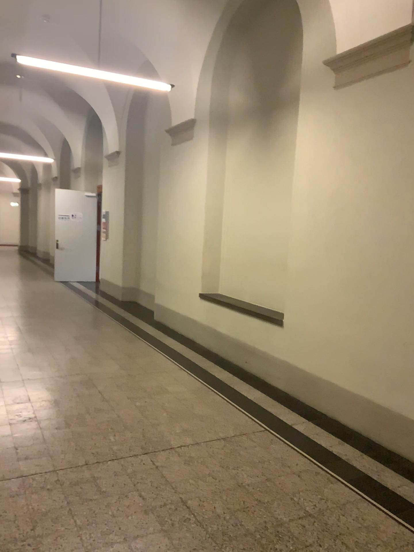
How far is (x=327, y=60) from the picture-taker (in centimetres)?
395

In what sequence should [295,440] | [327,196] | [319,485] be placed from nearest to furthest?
[319,485] < [295,440] < [327,196]

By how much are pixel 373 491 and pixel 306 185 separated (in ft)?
8.55

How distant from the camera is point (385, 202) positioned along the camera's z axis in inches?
136

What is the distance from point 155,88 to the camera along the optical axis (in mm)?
4699

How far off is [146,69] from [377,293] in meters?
3.29

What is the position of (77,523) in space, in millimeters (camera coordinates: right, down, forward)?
(-665, 1314, 2387)

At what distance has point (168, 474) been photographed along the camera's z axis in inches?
114

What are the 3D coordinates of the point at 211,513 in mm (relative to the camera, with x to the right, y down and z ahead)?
(28, 1329, 2520)

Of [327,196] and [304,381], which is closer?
[327,196]

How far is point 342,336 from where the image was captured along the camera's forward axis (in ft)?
12.7

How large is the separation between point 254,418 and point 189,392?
0.76 metres

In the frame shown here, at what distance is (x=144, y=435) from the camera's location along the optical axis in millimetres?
3398

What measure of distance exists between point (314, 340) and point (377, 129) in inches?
73.9

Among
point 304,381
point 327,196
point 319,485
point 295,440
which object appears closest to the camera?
point 319,485

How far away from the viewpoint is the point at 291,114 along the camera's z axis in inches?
170

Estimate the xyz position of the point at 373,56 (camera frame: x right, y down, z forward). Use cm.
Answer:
(128, -164, 355)

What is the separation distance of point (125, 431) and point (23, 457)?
0.74 m

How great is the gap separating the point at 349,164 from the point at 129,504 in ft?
9.77

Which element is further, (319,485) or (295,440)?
(295,440)

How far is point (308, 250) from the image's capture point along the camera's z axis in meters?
4.30

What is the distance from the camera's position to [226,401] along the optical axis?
4.18m
